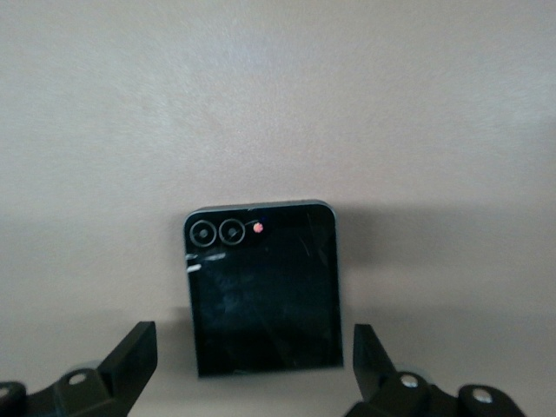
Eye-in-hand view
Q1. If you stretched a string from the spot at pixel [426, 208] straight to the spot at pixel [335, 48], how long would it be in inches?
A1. approx. 3.6 in

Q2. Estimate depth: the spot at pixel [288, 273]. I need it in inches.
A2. approx. 6.4 in

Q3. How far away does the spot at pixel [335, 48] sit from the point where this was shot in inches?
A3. approx. 6.4 in

